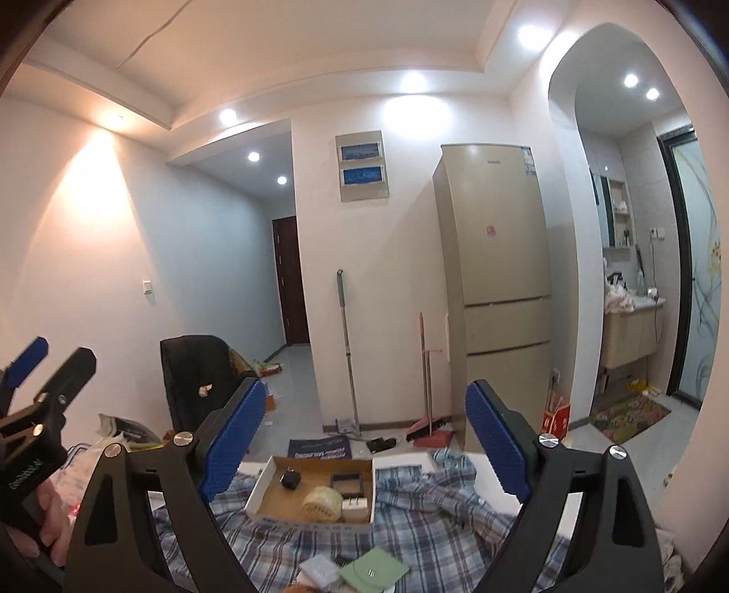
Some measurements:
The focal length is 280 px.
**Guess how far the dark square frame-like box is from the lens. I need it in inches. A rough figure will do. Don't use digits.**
twenty inches

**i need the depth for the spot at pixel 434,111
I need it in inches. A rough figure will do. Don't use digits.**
sixty-four inches

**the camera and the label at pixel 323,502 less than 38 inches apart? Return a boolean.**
true

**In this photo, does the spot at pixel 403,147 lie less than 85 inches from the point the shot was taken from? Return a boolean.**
true

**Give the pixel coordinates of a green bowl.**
not visible

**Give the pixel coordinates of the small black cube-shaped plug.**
290,480

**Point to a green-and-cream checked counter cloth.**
not in view

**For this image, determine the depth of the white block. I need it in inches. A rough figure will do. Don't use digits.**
sixteen inches

